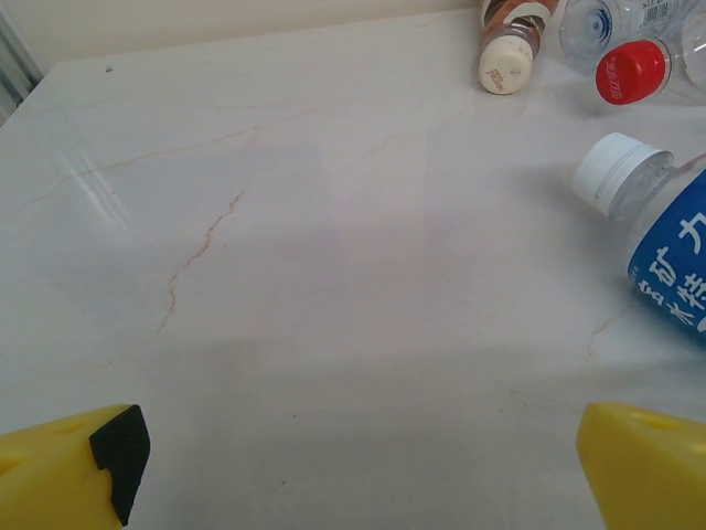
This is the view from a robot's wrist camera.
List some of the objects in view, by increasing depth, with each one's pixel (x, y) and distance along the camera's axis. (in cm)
- clear plastic bottle: [637, 184], 16.8 cm
- clear plastic bottle: [632, 72], 21.9 cm
- red cap plastic bottle: [631, 72], 22.0 cm
- clear plastic bottle: [513, 30], 27.1 cm
- clear plastic bottle: [589, 29], 27.2 cm

